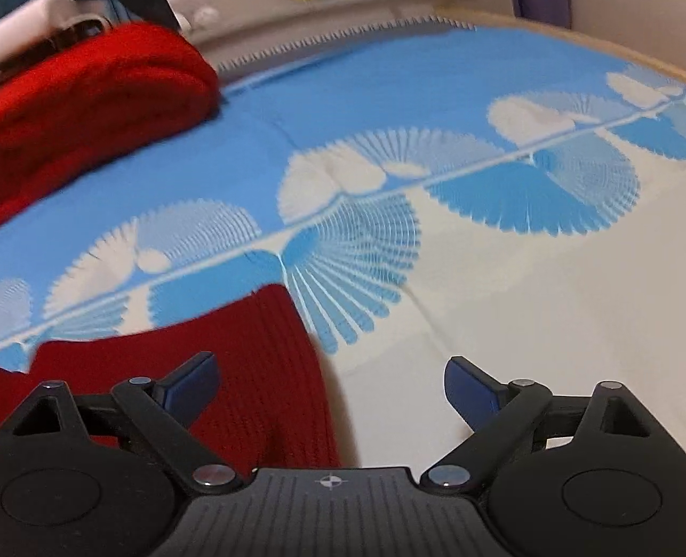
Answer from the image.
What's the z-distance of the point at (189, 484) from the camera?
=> ~5.5 centimeters.
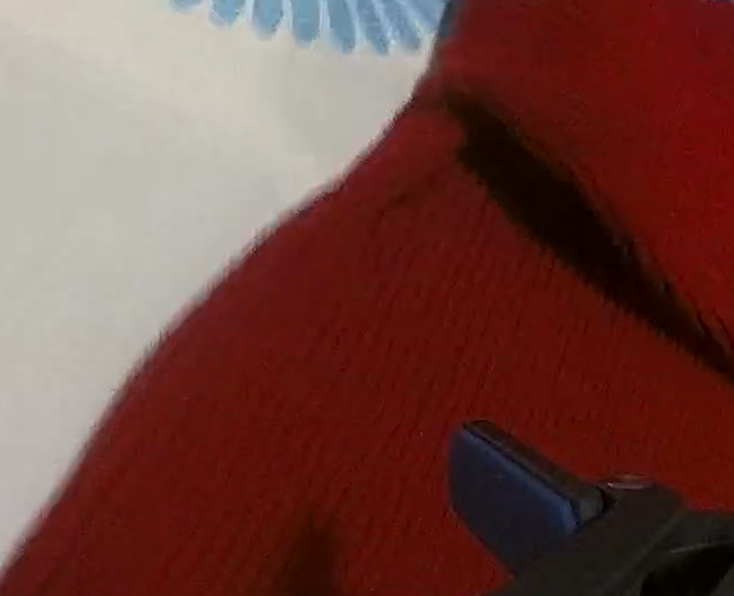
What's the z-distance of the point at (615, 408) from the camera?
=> ~25.9 centimeters.
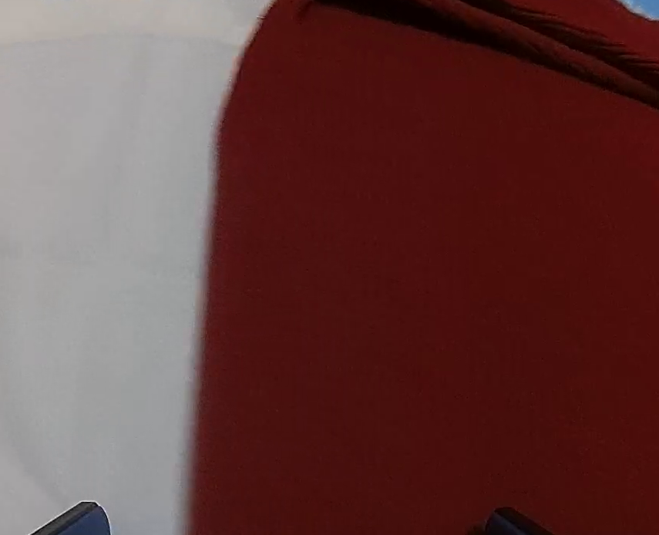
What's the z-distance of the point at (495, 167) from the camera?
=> ~24.6 centimeters.
